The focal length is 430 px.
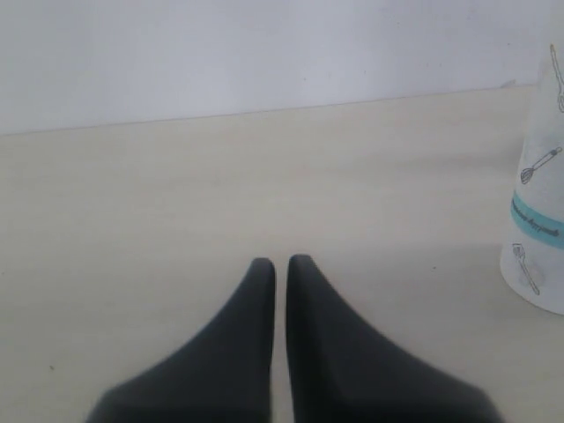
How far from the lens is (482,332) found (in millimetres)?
307

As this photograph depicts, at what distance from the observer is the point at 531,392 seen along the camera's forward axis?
0.269m

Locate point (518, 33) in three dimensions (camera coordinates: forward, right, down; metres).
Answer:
(0.608, 0.330, -0.220)

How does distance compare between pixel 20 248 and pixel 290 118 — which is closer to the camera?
pixel 20 248

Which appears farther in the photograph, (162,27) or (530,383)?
(162,27)

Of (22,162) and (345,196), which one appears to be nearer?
(345,196)

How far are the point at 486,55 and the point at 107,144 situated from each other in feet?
1.810

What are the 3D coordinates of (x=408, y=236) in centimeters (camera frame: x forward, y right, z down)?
(39.7, 11.7, 4.1)

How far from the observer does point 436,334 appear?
0.309 meters

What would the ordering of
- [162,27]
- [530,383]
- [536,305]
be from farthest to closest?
1. [162,27]
2. [536,305]
3. [530,383]

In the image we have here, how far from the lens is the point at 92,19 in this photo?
0.576 metres

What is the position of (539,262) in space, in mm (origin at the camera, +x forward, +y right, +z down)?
(303, 179, 49)

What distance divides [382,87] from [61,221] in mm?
465

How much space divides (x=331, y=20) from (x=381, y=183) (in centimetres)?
25.5

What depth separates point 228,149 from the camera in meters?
0.569

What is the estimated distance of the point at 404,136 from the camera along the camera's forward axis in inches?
21.92

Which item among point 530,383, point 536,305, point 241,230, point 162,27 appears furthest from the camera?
point 162,27

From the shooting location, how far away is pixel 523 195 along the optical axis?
0.980 feet

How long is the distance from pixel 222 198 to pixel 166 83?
0.246 meters

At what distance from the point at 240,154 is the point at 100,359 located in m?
0.302

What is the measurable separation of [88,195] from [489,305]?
42.6cm

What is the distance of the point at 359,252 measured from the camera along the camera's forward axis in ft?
1.264

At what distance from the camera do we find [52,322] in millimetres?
351
